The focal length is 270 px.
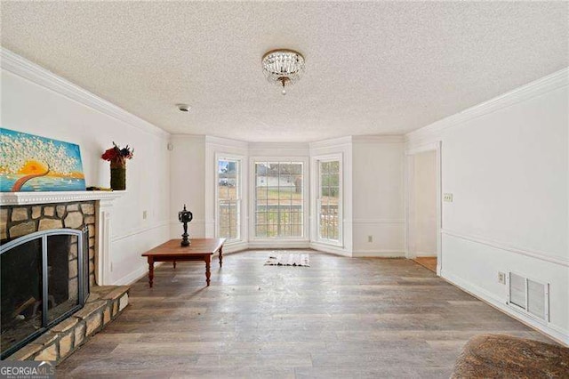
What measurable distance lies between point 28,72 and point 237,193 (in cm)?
372

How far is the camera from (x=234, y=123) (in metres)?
3.99

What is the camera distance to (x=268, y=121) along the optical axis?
3867 mm

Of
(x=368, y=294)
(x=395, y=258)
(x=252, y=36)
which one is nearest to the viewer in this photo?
(x=252, y=36)

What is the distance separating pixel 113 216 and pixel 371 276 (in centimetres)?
361

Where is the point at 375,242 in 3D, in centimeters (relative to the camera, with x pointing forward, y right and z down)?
(512, 175, 102)

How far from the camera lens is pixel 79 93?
268 cm

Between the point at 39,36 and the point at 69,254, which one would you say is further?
the point at 69,254

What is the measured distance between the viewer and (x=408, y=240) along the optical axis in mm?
5004

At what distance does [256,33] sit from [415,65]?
4.22 ft

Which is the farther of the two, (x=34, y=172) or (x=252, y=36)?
(x=34, y=172)

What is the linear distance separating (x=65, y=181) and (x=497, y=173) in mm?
4436

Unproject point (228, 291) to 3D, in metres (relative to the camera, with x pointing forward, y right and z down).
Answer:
(3.42, -0.72, 1.30)

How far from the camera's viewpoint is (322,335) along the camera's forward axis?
7.90 ft

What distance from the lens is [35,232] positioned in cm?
203

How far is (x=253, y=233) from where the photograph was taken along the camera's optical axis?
575 centimetres

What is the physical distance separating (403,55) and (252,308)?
2.79 meters

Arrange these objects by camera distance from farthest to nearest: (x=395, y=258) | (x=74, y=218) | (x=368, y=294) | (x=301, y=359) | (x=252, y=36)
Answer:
(x=395, y=258)
(x=368, y=294)
(x=74, y=218)
(x=301, y=359)
(x=252, y=36)

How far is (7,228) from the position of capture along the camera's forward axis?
6.29 ft

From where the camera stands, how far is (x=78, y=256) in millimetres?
2486

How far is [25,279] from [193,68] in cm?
204

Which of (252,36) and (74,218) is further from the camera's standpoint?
(74,218)

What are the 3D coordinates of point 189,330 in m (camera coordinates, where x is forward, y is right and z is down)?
(2.49, -0.88, 1.32)
